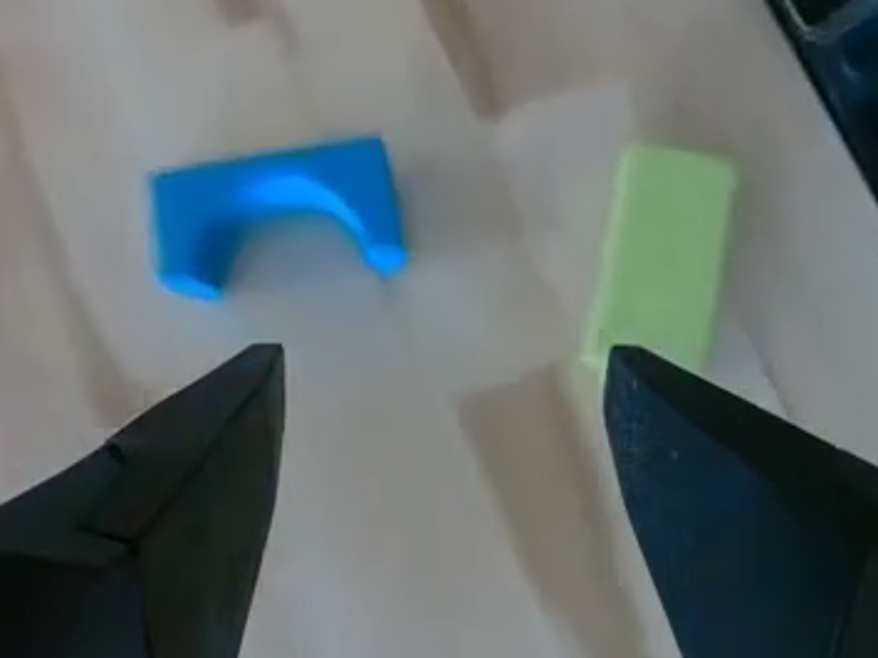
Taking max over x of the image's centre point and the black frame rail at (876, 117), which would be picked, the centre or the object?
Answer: the object
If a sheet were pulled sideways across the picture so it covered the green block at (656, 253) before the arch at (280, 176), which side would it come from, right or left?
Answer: right
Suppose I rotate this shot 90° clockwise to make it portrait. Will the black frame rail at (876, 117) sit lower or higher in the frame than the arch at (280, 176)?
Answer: lower
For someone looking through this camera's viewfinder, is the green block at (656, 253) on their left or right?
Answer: right
